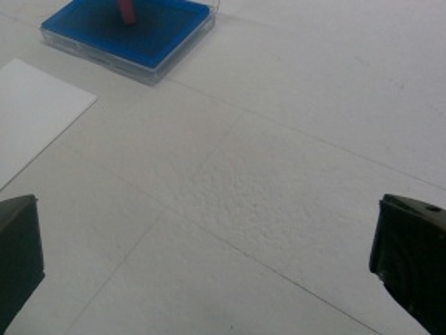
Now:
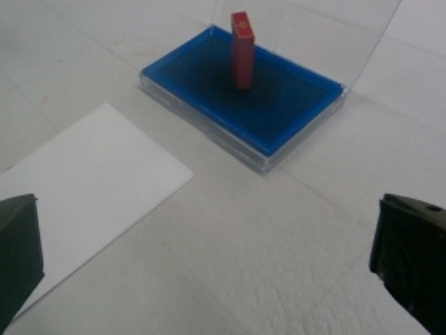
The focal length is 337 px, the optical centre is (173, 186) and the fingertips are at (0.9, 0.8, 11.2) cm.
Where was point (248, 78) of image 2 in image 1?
[132, 14]
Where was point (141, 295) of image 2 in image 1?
[62, 191]
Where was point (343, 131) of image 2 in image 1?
[216, 43]
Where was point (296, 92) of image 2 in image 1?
[172, 17]
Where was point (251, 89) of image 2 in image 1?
[136, 22]
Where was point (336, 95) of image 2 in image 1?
[205, 14]
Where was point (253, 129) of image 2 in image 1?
[140, 51]
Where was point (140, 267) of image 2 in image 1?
[58, 172]
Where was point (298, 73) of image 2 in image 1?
[171, 3]
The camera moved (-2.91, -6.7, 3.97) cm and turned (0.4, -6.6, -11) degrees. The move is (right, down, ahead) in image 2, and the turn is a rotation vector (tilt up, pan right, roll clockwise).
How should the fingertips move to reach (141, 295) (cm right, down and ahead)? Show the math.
Match in image 1: (62, 191)
Lens distortion: small
Corrected for the turn = (62, 191) rotated by (-0.4, 6.6, 11) degrees = (104, 176)
Parallax in y = 176 - 295 = -119 px
Pixels from centre = 176 - 186 = -10 px
Depth = (focal length * move down - pixels from centre * move ahead) / parallax = (337 * (-6.7) - (-10) * 3.97) / (-119) = (-2257.9 - (-39.7)) / (-119) = -2218.2 / (-119) = 18.6 cm
Right of the camera = (x - centre x) * depth / focal length = (141 - 173) * 18.6 / 337 = -1.8 cm
Down from the camera = (y - centre y) * depth / focal length = (295 - 186) * 18.6 / 337 = 6.0 cm
Offset = (right, down, depth) - fingertips = (-1.8, 6.0, 18.6) - (0.9, 0.8, 11.2) = (-2.7, 5.2, 7.4) cm
Would the fingertips close on that exact spot? no
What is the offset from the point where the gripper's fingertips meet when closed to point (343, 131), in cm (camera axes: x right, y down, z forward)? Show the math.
Match in image 1: (216, 43)
Lens distortion: small
Corrected for the turn = (216, 43) rotated by (-0.4, 6.6, 11) degrees = (283, 57)
Parallax in y = 57 - 131 = -74 px
Pixels from centre = 57 - 186 = -129 px
Depth = (focal length * move down - pixels from centre * move ahead) / parallax = (337 * (-6.7) - (-129) * 3.97) / (-74) = (-2257.9 - (-512.13)) / (-74) = -1745.77 / (-74) = 23.6 cm
Right of the camera = (x - centre x) * depth / focal length = (343 - 173) * 23.6 / 337 = 11.9 cm
Down from the camera = (y - centre y) * depth / focal length = (131 - 186) * 23.6 / 337 = -3.9 cm
Offset = (right, down, depth) - fingertips = (11.9, -3.9, 23.6) - (0.9, 0.8, 11.2) = (11.0, -4.7, 12.4) cm
Would the fingertips close on that exact spot? no
